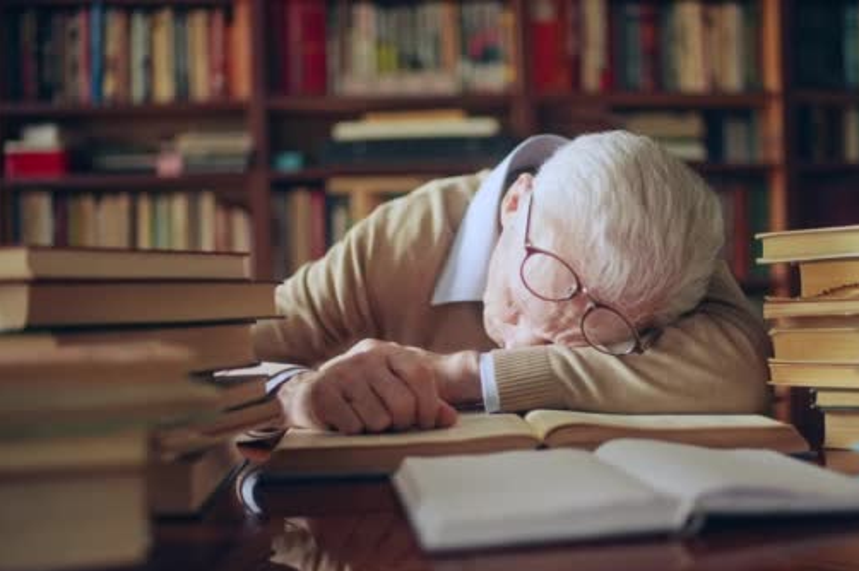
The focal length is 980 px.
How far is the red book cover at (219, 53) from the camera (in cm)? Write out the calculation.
Opposite edges: (218, 8), (218, 99)
Physical size ≈ 28.1 cm
Size in the image = 99 − 8 = 91 px
Depth = focal length × physical size ÷ size in the image = 980 × 28.1 ÷ 91 = 302.6 cm
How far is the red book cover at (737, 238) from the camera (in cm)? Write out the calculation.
Opposite edges: (733, 183), (742, 280)
Physical size ≈ 31.4 cm
Size in the image = √((742 − 733)² + (280 − 183)²) = 97 px
Depth = focal length × physical size ÷ size in the image = 980 × 31.4 ÷ 97 = 317.2 cm
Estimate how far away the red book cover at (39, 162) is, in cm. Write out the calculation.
Opposite edges: (5, 165), (67, 163)
Physical size ≈ 18.8 cm
Size in the image = √((67 − 5)² + (165 − 163)²) = 62 px
Depth = focal length × physical size ÷ size in the image = 980 × 18.8 ÷ 62 = 297.2 cm
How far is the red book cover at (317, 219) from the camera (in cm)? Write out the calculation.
Opposite edges: (318, 188), (317, 257)
Physical size ≈ 21.5 cm
Size in the image = √((318 − 317)² + (257 − 188)²) = 69 px
Depth = focal length × physical size ÷ size in the image = 980 × 21.5 ÷ 69 = 305.4 cm
